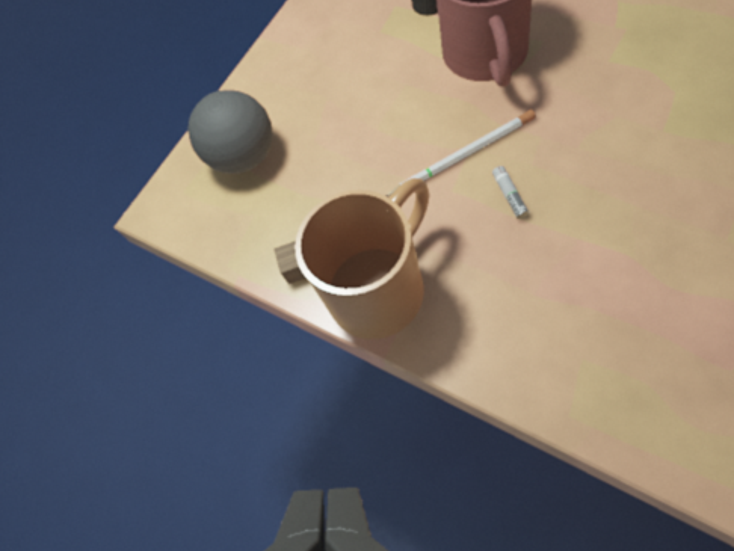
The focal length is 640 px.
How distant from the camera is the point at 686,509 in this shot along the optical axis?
37.7 centimetres

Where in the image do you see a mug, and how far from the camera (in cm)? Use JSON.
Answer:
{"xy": [363, 255], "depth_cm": 47.8}

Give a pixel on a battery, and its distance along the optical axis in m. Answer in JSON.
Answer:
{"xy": [511, 192], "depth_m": 0.471}

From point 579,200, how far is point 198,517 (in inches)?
38.52

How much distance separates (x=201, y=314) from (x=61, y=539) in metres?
0.480

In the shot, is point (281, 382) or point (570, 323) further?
point (281, 382)

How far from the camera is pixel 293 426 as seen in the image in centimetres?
121.4

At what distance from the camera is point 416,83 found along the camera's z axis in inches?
21.34

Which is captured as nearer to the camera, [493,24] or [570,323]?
[570,323]

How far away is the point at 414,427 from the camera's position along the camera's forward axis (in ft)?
3.849

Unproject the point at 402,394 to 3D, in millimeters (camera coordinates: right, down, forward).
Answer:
(67, 223, 1202)

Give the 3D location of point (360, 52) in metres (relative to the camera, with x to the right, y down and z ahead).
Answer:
(-0.006, -0.202, 0.568)

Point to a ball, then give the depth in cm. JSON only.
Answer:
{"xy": [230, 132], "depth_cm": 48.0}

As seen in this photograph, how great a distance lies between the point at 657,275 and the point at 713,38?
0.223 metres

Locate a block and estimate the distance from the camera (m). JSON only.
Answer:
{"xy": [289, 263], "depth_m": 0.466}

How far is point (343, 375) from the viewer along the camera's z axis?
1.238 m

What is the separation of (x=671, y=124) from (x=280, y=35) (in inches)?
13.93

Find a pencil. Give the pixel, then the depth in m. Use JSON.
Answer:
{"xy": [473, 147], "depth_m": 0.497}

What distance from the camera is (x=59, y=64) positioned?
174.1 centimetres

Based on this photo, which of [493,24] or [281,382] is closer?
[493,24]

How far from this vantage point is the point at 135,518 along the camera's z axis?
119.6 cm

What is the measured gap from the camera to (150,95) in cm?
163.3
